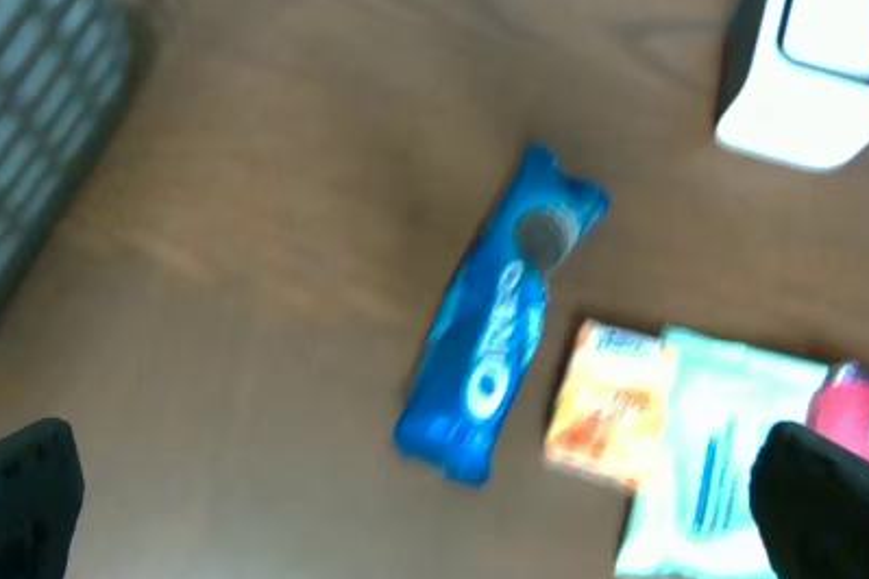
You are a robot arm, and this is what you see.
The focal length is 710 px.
Please estimate how far the small orange packet @ column 604, row 440 lies ahead of the gripper tips along its pointing axis. Give it in mm. Format: JSON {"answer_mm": 201}
how far to the blue biscuit packet @ column 486, row 329 from the fingertips
Give it in mm. Format: JSON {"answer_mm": 286}
Left/right offset of the small orange packet @ column 604, row 440 with respect to the end effector, in mm? Format: JSON Use signs: + is right. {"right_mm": 98}
